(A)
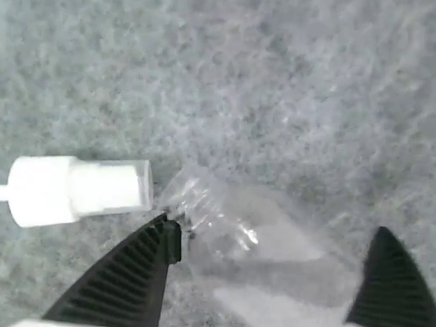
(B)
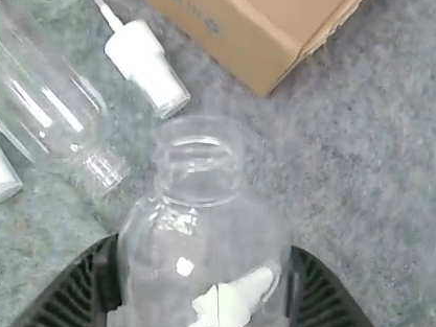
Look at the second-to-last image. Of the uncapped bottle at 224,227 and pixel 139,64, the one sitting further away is the uncapped bottle at 224,227.
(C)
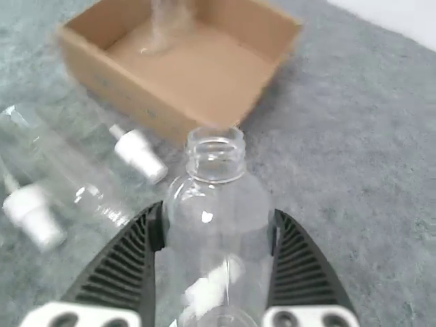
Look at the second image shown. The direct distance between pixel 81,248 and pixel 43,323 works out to eleven centimetres.
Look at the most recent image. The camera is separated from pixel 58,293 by twenty centimetres.
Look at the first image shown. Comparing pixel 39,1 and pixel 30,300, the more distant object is pixel 30,300.
